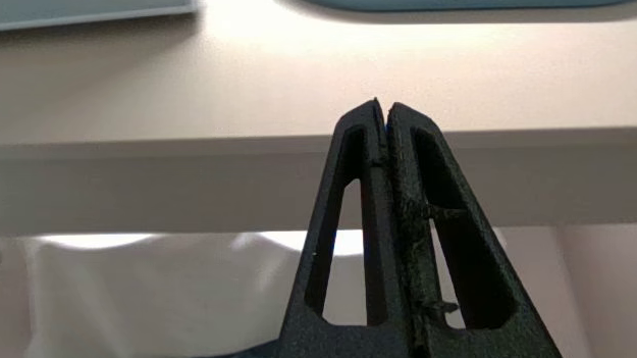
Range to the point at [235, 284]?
Close to 27.2 inches.
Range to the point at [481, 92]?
Close to 16.5 inches.
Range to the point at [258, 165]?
Close to 16.5 inches.
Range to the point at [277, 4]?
Close to 19.6 inches.
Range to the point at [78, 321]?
Close to 29.0 inches.
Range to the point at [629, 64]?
Close to 16.9 inches.
